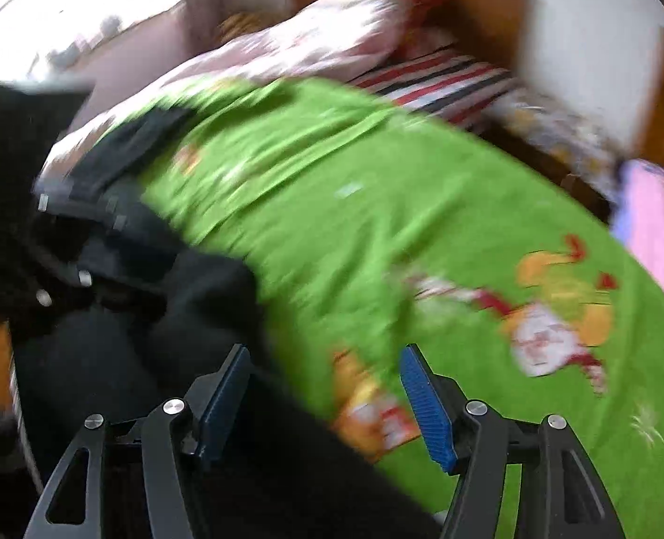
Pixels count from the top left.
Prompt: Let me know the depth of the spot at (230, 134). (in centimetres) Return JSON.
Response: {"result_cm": 32.3}

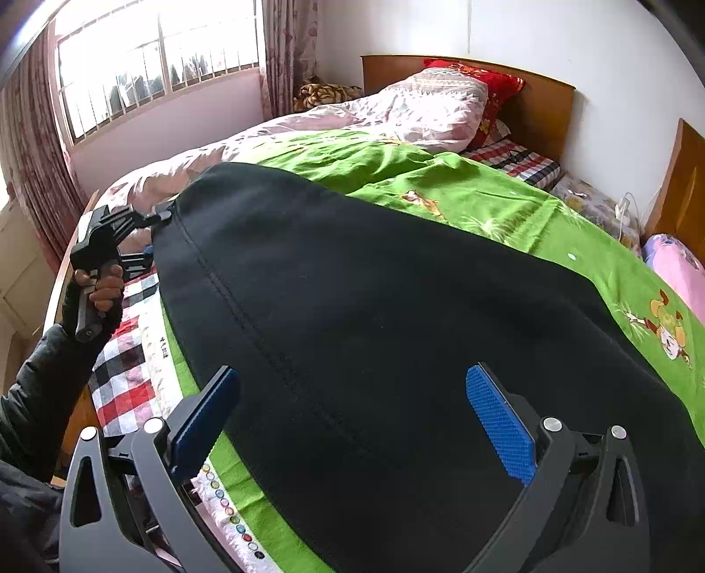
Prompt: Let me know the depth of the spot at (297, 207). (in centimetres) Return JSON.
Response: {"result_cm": 27.1}

